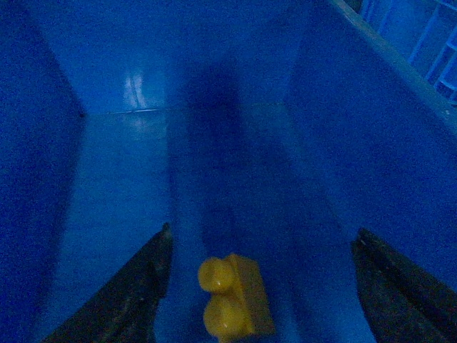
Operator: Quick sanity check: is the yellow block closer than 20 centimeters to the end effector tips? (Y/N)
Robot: Y
